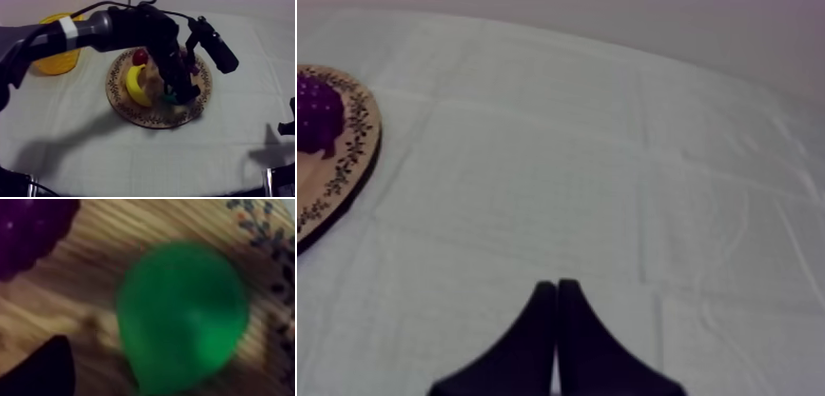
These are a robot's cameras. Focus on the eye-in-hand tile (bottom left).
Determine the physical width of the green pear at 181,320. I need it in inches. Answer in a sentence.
From the image, the width of the green pear at 181,320 is estimated at 2.6 in.
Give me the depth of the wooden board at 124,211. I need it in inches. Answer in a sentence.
The estimated depth of the wooden board at 124,211 from the camera is 8.6 in.
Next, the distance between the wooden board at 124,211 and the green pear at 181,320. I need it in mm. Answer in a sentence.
The distance from the wooden board at 124,211 to the green pear at 181,320 is 90 mm.
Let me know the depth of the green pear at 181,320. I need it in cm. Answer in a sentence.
From the viewpoint of this photo, the green pear at 181,320 is 15.8 cm away.
